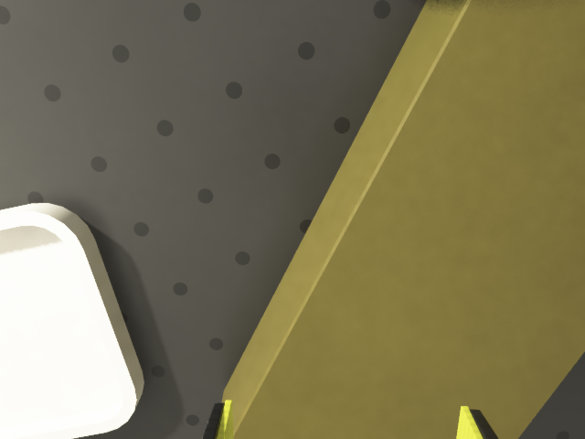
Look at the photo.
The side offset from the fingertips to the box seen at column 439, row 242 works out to 3.3cm to the right.
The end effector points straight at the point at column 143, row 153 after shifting 7.3cm to the left and 3.8cm up.
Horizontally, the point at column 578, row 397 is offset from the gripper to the right.
